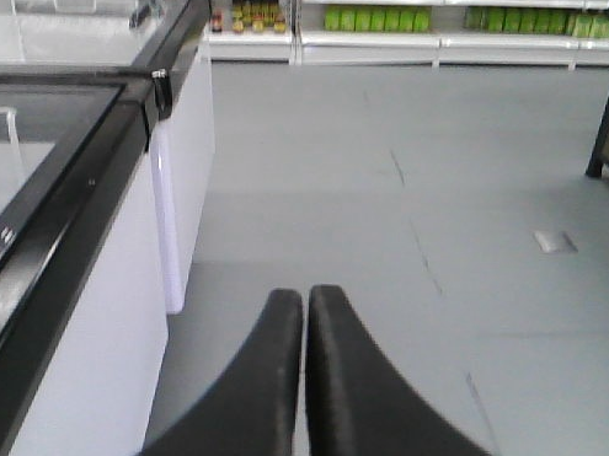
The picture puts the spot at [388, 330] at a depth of 1.68 m.
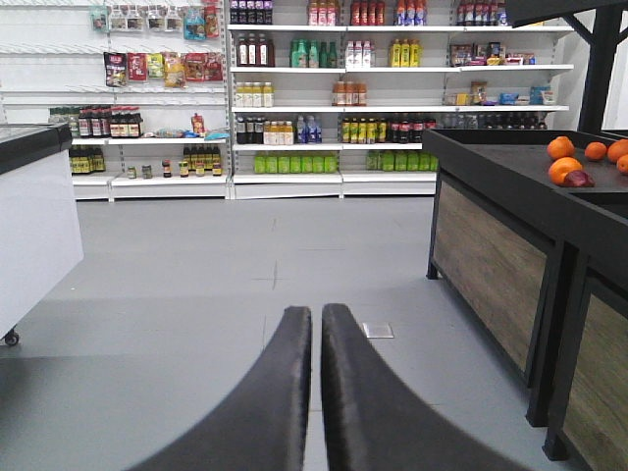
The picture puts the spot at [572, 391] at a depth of 1.21 m.
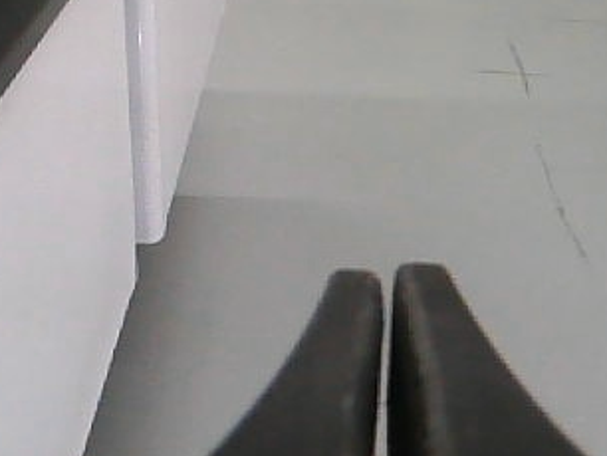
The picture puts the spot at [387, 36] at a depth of 2.61 m.
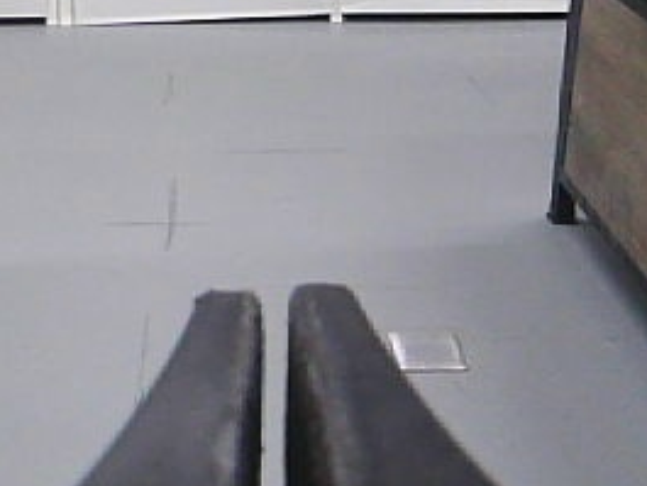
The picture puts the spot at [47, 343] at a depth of 2.04 m.
